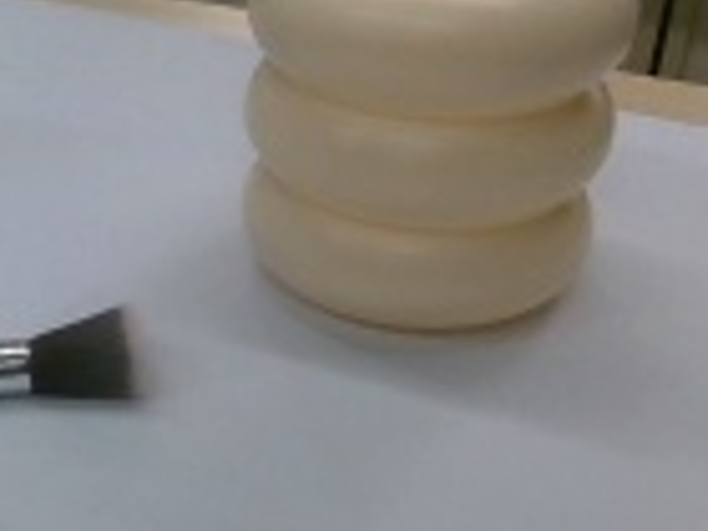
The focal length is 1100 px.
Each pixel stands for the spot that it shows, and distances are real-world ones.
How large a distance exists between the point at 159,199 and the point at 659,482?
188mm

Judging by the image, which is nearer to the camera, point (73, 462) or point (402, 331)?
point (73, 462)

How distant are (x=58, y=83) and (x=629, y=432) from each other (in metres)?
0.29

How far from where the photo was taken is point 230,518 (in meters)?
0.25

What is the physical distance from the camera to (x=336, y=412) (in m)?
0.29

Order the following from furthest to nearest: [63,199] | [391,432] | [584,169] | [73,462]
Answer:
[63,199], [584,169], [391,432], [73,462]

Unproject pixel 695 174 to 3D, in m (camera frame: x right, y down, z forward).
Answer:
(0.119, -0.033, 0.434)

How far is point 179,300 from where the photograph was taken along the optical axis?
0.33 meters

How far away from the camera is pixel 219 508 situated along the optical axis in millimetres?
255

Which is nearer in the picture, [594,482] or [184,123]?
[594,482]

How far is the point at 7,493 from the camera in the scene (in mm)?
250

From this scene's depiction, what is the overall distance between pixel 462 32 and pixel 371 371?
0.304 ft

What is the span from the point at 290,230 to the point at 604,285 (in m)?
0.10

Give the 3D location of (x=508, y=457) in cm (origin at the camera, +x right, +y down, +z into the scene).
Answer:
(3.5, 4.7, 28.2)

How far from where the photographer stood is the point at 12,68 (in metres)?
0.48

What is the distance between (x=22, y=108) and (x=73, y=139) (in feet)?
0.13

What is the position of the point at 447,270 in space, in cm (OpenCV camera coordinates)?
(2.3, 0.1, 30.9)

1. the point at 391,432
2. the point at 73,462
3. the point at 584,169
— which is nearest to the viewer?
the point at 73,462

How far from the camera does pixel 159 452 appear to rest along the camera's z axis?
26.8 cm

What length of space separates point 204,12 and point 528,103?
38.4 cm

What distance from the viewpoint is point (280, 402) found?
29.1cm

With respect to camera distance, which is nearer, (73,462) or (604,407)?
(73,462)

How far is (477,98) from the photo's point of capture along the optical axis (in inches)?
11.18
